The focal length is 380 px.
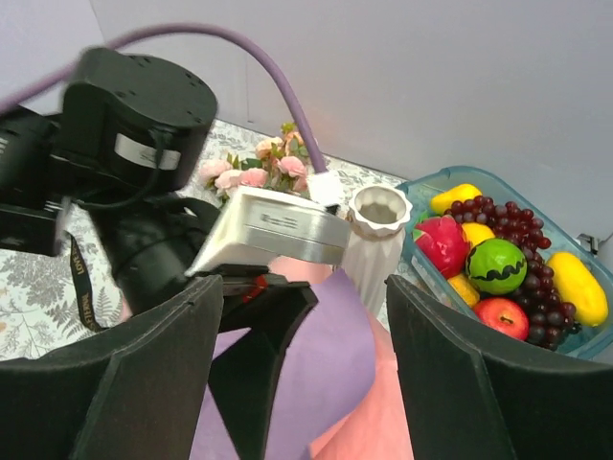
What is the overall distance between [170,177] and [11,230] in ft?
0.295

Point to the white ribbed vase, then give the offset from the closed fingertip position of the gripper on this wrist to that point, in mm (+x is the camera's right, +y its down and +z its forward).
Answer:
[376, 240], offset (79, -13, 271)

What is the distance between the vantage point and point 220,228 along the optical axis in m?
0.180

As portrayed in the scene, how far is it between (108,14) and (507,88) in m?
0.873

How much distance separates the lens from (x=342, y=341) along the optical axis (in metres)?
0.554

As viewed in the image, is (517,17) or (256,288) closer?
(256,288)

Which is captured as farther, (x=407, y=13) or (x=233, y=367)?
(x=407, y=13)

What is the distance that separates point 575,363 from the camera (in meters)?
0.061

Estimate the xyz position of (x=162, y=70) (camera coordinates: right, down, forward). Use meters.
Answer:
(-0.076, -0.086, 0.196)

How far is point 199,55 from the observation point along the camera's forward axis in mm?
833

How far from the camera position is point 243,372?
257 mm

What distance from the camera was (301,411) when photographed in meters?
0.501

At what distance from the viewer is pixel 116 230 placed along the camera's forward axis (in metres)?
0.217

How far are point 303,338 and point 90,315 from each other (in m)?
0.326

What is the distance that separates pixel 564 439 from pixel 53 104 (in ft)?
3.499

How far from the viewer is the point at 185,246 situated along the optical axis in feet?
0.711

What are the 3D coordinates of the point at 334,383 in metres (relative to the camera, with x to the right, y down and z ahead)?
(0.039, 0.208, 0.524)

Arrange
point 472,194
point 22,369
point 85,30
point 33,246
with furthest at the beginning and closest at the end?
point 85,30 > point 472,194 > point 33,246 > point 22,369
